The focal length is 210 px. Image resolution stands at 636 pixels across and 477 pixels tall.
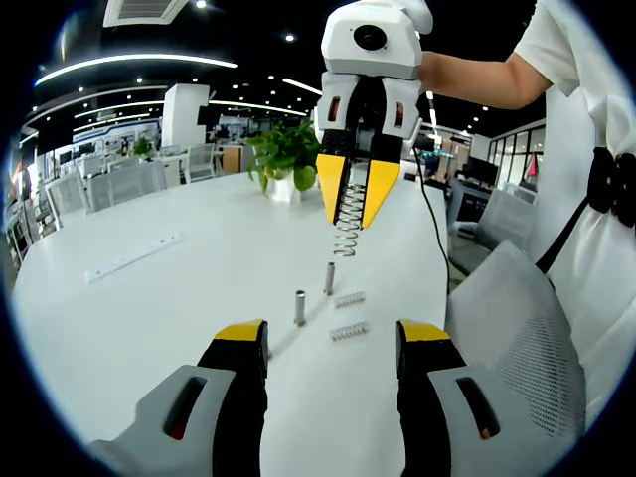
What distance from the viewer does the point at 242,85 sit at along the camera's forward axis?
4.746 meters

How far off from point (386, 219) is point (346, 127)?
60.5 centimetres

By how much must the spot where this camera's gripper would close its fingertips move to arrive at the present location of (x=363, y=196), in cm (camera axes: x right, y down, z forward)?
(2.3, -8.5, 3.2)

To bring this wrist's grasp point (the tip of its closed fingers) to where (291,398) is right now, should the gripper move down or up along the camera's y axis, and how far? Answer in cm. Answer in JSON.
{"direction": "down", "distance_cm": 12.1}

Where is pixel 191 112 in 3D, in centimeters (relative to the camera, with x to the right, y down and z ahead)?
(-373.3, -331.9, 422.9)

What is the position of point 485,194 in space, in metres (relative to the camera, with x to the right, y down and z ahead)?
(2.109, -0.506, 2.159)

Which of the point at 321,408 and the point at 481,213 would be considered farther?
the point at 481,213

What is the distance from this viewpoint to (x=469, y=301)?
285 mm

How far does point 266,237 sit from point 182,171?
298.5 cm

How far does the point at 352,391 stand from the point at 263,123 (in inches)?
269.45

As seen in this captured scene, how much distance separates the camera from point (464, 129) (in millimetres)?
4754

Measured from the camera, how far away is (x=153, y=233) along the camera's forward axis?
43.8cm

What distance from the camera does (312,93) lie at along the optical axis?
540.7 cm

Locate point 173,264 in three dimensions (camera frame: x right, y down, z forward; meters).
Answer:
(-0.311, 0.066, 0.342)

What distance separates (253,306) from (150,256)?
0.292 m

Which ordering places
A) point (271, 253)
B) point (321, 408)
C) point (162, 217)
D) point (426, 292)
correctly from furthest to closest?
point (162, 217) > point (271, 253) > point (426, 292) > point (321, 408)

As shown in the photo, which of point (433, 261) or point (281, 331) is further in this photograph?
point (433, 261)

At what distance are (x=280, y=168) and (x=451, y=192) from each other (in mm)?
3009

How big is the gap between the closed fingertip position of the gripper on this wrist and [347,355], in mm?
157

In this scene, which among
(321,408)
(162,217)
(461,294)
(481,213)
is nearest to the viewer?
(321,408)

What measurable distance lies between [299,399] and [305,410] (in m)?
0.015

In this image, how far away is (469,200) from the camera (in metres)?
2.174

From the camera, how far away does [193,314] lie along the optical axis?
251mm

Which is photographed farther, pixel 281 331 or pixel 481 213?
pixel 481 213

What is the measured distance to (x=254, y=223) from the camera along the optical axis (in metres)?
0.564

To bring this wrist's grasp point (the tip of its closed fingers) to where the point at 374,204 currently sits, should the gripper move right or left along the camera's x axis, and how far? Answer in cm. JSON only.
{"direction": "right", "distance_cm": 2.8}

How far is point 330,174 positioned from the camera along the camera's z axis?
0.467 feet
